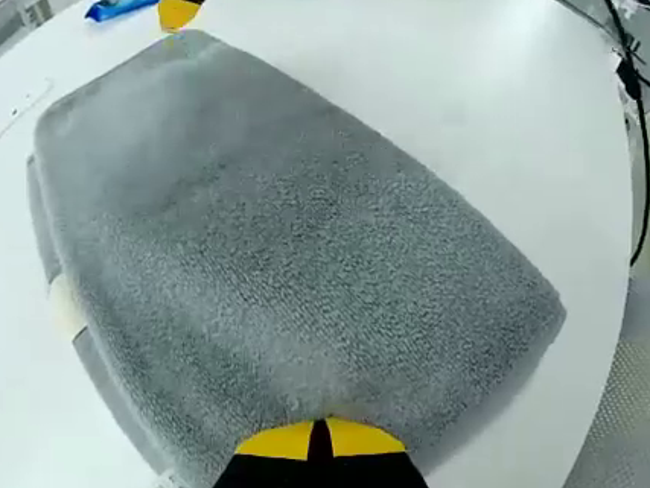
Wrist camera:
What is the direct line distance between the grey towel seen at (283, 247) and the white table seen at (497, 88)? Give it in centimetres.
25.6 cm
What is the direct line distance between the point at (265, 111) and the point at (591, 324)? Give it in centimetres.
23.7 cm
What is the direct line distance between the point at (288, 361) and the point at (361, 131)? Give it in centimetres.
12.5 cm
What is the direct line distance between the point at (309, 46) and the point at (134, 385)? Give it in centimetres.
28.2 cm
How far back from the lens is the white table seen at (497, 88)? Give it in centimetres.
24.6 cm
Estimate the camera's range to the grey towel seen at (283, 247). Give it in centimetres.
13.6 cm
30 cm — is the point at (334, 137) closer than that to the camera?
yes
Is the point at (265, 111) in excess of 9 cm from the lens?
yes
